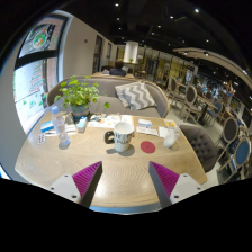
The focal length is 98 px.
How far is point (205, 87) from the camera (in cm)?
442.1
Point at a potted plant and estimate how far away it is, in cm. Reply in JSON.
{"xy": [79, 96], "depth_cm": 52.3}
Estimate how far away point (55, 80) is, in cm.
138.1
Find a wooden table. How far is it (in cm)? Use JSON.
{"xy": [113, 163], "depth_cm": 42.3}
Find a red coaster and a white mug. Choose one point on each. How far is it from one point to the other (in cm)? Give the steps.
Red coaster: at (148, 146), depth ≈ 53.6 cm
White mug: at (123, 137), depth ≈ 41.4 cm
Gap in the image plane ≈ 15.1 cm
Depth gap = 53.6 - 41.4 = 12.2 cm
Distance = √(gap in the image plane² + depth gap²) = √(15.1² + 12.2²) = 19.4 cm
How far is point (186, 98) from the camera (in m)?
2.27
